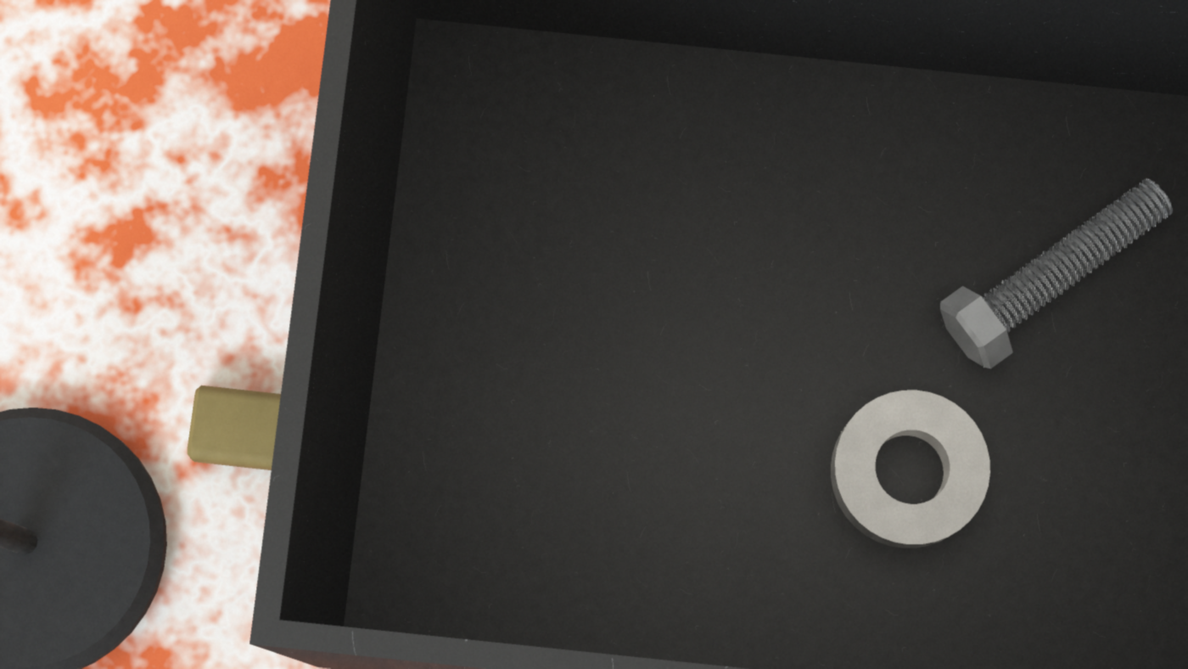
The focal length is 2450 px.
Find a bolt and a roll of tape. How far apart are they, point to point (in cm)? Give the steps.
Bolt: pixel (1050, 274), depth ~ 105.8 cm
Roll of tape: pixel (951, 448), depth ~ 104.9 cm
Offset across the image ~ 8.7 cm
Depth offset = 105.8 - 104.9 = 0.9 cm
Distance = sqrt(offset across the image**2 + depth offset**2) = sqrt(8.7**2 + 0.9**2) = 8.7 cm
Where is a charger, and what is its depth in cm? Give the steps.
Pixel: (233, 427)
Edge pixels: (228, 465), (237, 389)
Apparent size = sqrt((237 - 228)**2 + (465 - 389)**2) = 77 px
True size ~ 3.3 cm
Distance = focal length * true size / apparent size = 2450 * 3.3 / 77 = 105.0 cm
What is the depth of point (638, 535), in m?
1.061
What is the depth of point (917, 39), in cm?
105.4
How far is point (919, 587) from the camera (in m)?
1.058
